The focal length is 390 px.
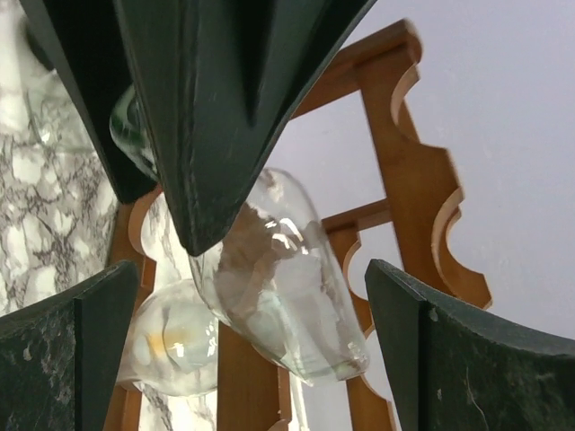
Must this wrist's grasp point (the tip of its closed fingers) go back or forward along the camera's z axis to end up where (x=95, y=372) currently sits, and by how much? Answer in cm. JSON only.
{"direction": "back", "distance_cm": 4.1}

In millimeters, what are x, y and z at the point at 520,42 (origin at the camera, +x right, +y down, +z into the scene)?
(292, -217, 501)

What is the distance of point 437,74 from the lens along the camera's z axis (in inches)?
21.29

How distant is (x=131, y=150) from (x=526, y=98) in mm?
523

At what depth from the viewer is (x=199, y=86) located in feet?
0.22

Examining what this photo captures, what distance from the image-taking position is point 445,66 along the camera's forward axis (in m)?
0.54

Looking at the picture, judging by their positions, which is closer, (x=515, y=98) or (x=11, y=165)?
(x=11, y=165)

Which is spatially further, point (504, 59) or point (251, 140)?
point (504, 59)

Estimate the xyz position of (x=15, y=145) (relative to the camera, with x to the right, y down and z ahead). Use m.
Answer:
(-0.194, -0.050, 0.265)

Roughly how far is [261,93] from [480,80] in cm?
52.2

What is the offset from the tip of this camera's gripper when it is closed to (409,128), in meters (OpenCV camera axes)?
(0.088, -0.073, 0.094)

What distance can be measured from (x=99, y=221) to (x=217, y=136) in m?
0.27

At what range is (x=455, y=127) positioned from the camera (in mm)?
520

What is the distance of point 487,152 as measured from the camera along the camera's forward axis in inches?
19.65

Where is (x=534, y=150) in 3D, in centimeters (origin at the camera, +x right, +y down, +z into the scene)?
(29.3, -7.7, 47.6)

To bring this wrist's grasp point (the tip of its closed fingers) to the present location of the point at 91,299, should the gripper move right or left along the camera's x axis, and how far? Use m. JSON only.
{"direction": "left", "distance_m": 0.041}

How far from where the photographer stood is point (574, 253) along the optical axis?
0.44 metres

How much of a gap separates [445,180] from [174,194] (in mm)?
156

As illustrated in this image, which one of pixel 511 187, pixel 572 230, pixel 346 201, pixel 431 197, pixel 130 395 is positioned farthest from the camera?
pixel 346 201

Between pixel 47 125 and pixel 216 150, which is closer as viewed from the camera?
pixel 216 150

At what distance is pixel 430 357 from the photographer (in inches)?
3.69

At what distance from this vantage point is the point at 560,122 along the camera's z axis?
1.538ft

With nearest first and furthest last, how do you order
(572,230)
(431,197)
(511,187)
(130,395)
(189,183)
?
(189,183) < (431,197) < (130,395) < (572,230) < (511,187)

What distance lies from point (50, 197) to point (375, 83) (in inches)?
9.58

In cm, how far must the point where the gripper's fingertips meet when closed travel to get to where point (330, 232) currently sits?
31.7

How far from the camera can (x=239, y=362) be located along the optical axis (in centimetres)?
20.6

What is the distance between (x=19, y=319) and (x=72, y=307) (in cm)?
1.2
